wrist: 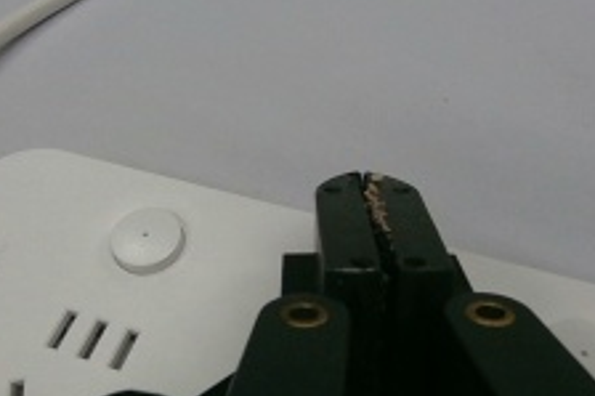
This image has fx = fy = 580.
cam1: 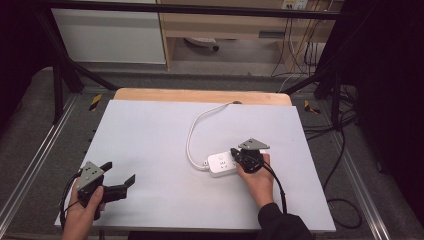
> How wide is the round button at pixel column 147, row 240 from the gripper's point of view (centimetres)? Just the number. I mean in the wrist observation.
1.5
